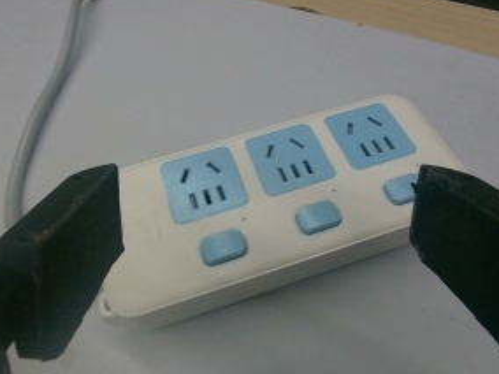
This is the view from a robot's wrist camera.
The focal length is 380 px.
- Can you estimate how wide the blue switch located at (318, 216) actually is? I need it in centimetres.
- 1.2 cm
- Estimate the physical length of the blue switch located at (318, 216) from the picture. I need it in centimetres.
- 1.9 cm
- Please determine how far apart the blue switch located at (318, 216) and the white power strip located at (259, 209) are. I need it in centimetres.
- 2.5 cm
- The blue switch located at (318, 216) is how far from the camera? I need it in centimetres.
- 16.0 cm
